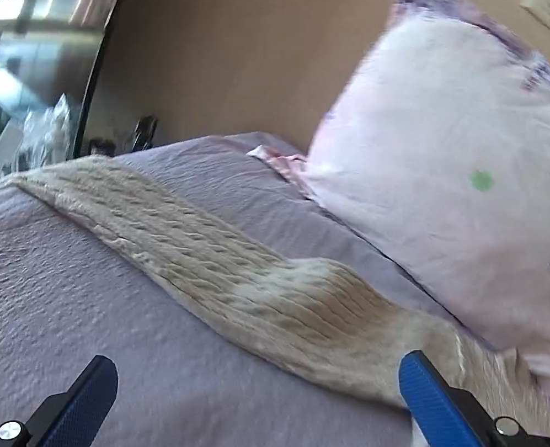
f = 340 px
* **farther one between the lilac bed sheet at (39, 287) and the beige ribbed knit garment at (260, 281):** the beige ribbed knit garment
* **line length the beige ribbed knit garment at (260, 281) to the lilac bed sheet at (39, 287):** 14.5 cm
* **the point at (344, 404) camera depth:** 18.1 cm
